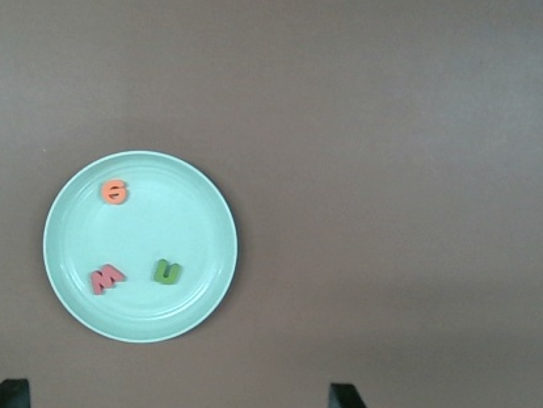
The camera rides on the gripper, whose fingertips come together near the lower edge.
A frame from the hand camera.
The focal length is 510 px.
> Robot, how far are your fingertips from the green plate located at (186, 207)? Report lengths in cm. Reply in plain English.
The green plate located at (186, 207) is located 37.3 cm from the end effector's fingertips.
